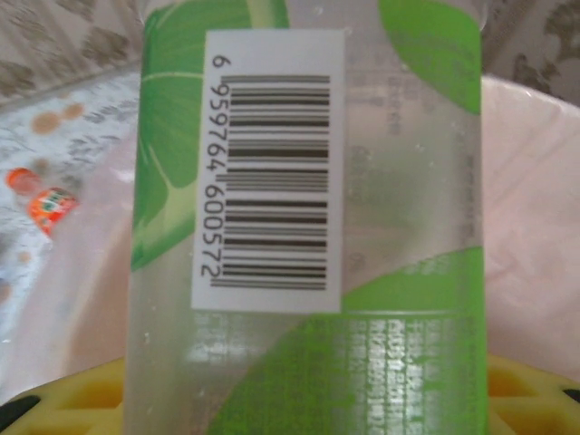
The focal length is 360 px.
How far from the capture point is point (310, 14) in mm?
53

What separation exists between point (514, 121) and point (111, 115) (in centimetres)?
51.2

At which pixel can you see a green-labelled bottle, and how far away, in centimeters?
(308,227), 5.0 centimeters

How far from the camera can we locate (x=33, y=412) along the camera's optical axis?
0.06 meters

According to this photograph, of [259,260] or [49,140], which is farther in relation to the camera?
[49,140]

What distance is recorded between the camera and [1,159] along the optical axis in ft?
1.57

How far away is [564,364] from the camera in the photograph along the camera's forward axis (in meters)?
0.21

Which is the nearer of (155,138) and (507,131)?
(155,138)

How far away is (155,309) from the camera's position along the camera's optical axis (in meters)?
0.05

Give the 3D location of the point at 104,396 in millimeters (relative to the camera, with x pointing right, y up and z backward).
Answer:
(-35, -33, -65)

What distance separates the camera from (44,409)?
0.06 metres

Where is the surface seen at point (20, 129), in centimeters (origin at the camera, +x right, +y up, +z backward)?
(-38.7, 12.5, -49.7)

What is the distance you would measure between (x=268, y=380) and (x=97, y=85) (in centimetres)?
60.2

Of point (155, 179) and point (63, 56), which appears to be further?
point (63, 56)

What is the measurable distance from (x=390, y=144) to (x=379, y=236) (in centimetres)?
1.3

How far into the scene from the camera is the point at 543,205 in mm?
193

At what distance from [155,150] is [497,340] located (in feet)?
0.95

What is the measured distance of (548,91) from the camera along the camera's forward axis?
0.761 ft
